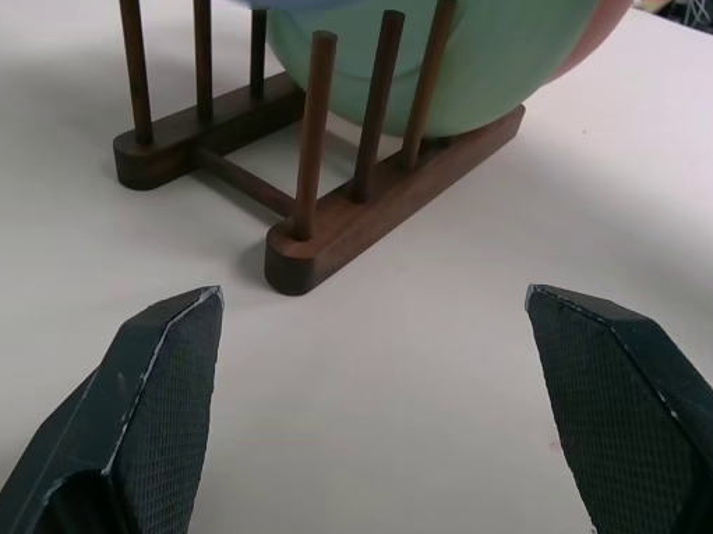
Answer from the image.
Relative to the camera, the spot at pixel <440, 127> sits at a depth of 245 mm.
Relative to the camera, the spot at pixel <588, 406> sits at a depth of 83 mm.
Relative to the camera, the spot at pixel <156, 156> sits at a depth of 231 mm.
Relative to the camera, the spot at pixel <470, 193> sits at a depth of 283 mm.
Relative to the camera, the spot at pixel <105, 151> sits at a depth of 252 mm.
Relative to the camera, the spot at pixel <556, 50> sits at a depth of 213 mm.
